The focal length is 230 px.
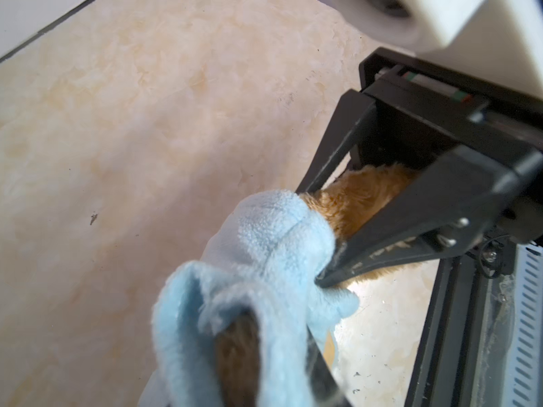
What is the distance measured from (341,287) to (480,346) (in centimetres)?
29.2

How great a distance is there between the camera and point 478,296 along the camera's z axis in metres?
0.32

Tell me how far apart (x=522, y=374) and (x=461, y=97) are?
36.6 cm

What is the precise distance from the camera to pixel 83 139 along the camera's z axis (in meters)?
0.30

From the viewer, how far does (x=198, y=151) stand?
32.2 cm

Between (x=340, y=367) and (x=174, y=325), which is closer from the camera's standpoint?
(x=174, y=325)

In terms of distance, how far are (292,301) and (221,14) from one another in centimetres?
52.4

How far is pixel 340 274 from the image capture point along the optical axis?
4.30 inches

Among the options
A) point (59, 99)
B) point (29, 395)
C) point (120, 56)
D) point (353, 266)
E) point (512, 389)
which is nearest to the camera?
point (353, 266)

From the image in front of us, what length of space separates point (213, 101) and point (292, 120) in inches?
5.17

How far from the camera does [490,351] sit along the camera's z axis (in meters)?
0.29

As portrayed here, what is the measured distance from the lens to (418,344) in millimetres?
287

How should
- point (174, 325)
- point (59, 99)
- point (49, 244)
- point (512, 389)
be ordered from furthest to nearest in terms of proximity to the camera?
point (59, 99), point (512, 389), point (49, 244), point (174, 325)

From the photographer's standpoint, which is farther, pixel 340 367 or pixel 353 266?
pixel 340 367

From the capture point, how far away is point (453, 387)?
10.93 inches

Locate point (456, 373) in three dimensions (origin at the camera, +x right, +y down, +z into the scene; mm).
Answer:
(211, 182, 283)

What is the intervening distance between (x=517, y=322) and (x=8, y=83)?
770mm

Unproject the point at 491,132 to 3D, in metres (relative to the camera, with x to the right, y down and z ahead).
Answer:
(0.077, -0.023, 0.084)

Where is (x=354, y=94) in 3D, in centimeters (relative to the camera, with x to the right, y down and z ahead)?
(4.2, -5.2, 11.8)

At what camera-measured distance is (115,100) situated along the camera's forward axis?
0.33 metres

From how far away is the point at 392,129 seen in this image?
11.7 centimetres

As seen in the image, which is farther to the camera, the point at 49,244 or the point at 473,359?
the point at 473,359

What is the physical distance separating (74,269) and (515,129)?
37.0 centimetres
